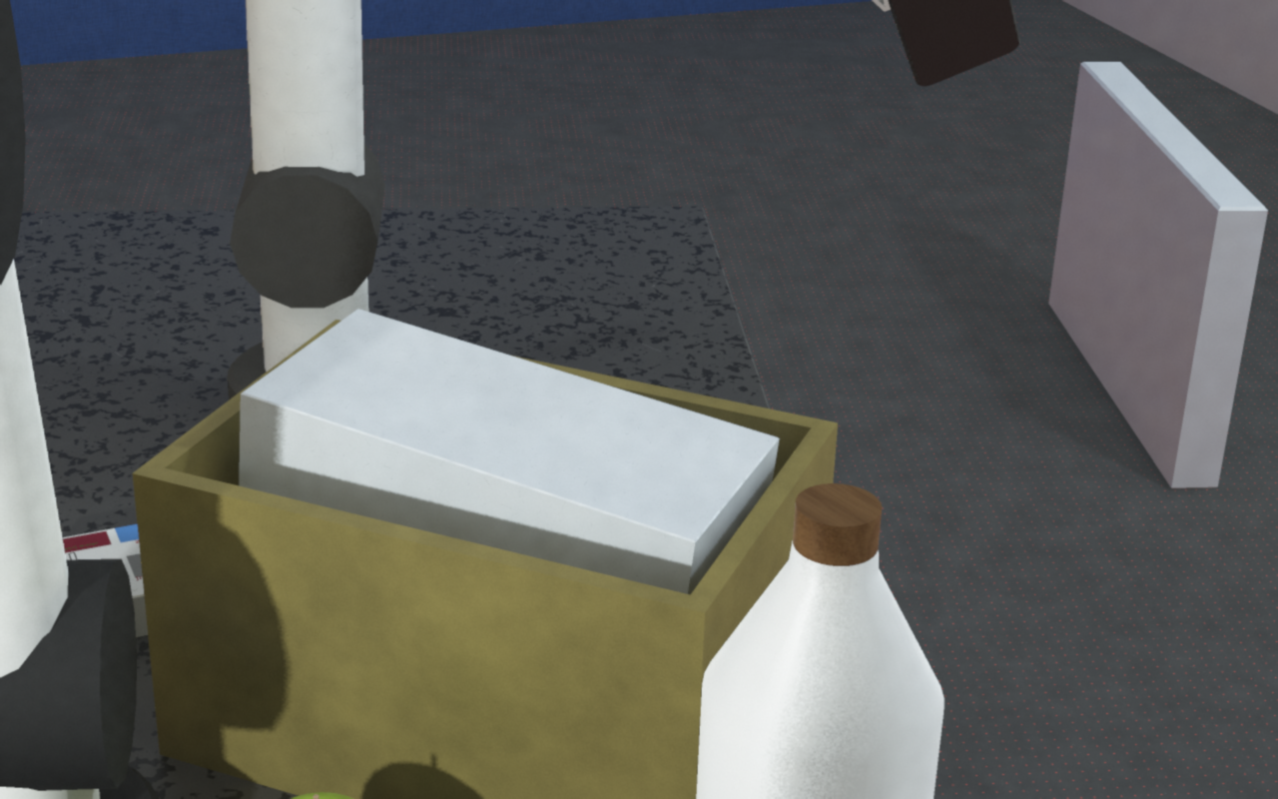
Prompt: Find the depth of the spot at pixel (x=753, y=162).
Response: The estimated depth of the spot at pixel (x=753, y=162) from the camera is 378.2 centimetres.

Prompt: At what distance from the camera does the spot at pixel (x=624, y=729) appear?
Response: The spot at pixel (x=624, y=729) has a depth from the camera of 94.4 centimetres.

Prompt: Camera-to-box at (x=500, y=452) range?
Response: Looking through the camera, the box at (x=500, y=452) is about 99.0 centimetres away.

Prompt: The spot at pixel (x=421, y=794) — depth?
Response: The spot at pixel (x=421, y=794) appears at a camera distance of 101.1 centimetres.

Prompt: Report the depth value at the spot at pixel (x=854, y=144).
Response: The distance between the lens and the spot at pixel (x=854, y=144) is 388.6 centimetres.

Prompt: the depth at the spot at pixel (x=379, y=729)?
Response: Looking through the camera, the spot at pixel (x=379, y=729) is about 100.3 centimetres away.

